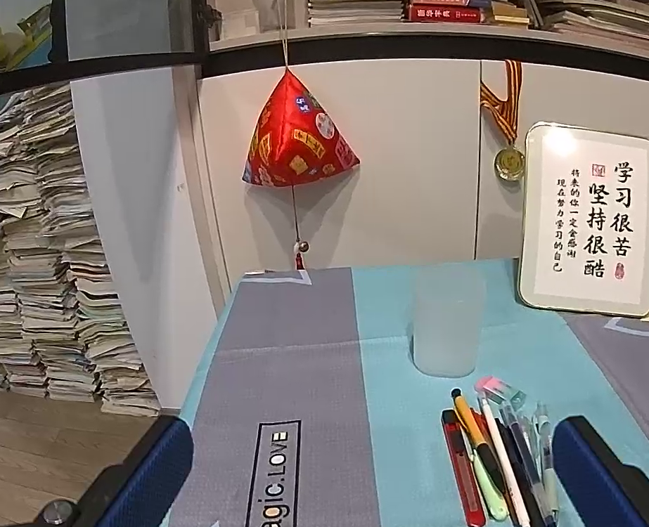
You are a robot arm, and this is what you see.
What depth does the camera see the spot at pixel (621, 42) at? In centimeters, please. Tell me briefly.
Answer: Approximately 70.5 cm.
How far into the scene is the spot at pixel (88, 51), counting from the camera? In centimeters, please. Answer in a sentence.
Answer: The spot at pixel (88, 51) sits about 52.7 cm away.
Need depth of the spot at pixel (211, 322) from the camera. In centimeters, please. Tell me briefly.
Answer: Looks like 88.6 cm.
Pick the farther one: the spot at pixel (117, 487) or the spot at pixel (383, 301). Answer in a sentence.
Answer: The spot at pixel (383, 301) is further away.
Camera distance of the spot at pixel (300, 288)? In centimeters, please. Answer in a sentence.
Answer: It's about 60.3 cm away.
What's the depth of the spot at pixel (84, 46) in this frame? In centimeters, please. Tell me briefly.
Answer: Around 51.8 cm.
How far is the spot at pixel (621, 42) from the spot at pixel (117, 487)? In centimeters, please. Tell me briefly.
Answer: About 108.9 cm, straight-line.
